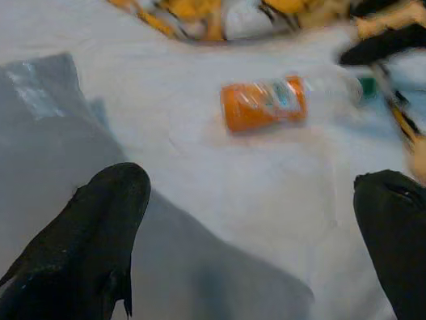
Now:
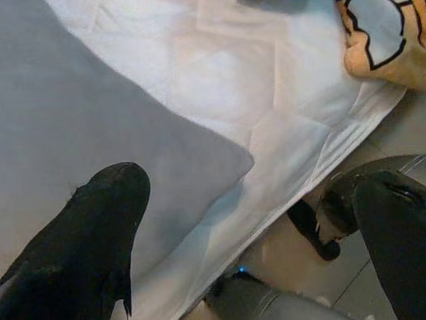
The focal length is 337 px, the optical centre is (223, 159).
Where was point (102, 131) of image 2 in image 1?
[146, 272]
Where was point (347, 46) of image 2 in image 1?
[411, 151]
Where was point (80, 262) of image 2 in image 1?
on the gripper
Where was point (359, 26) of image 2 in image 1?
[421, 133]
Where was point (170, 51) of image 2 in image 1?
[226, 172]
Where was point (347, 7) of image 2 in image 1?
[404, 114]
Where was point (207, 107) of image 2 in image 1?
[263, 227]
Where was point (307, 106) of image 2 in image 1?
hidden
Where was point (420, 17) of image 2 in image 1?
out of view
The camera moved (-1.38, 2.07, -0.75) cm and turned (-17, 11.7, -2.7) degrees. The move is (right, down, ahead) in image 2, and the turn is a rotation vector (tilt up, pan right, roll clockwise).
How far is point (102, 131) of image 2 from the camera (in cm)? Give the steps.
Same point in image 1: (146, 272)
Lens distortion: small
Without the rotation = (146, 272) rotated by (17, -11.7, 2.7) degrees = (72, 166)
Disparity in y = 166 − 131 = 35 px
Pixels from centre = 166 − 159 = 7 px
Depth = (focal length × move down − pixels from centre × move ahead) ÷ disparity = (337 × 2.07 − 7 × (-0.75)) ÷ 35 = (697.59 − (-5.25)) ÷ 35 = 702.84 ÷ 35 = 20.1 cm
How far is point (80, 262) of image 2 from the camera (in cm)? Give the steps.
Same point in image 1: it moves with the camera, so can't triangulate
Depth by eye ≈ 6.3 cm
